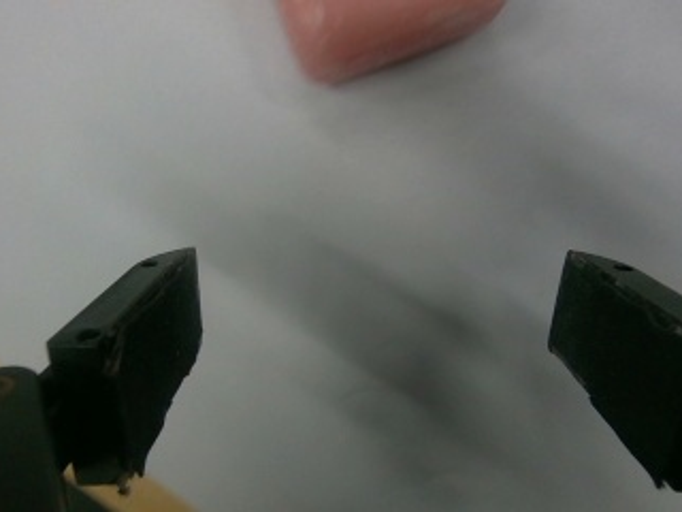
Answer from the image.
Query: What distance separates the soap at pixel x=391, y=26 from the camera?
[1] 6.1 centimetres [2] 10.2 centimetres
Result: 2
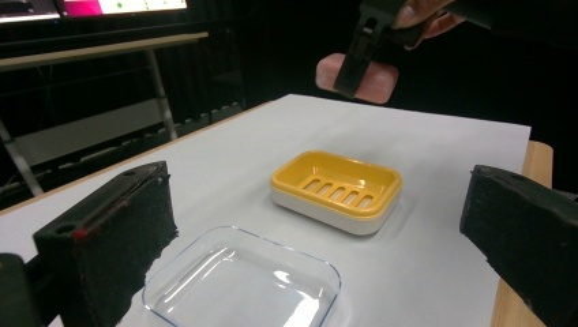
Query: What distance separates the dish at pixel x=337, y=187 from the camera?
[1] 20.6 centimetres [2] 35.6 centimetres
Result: 2
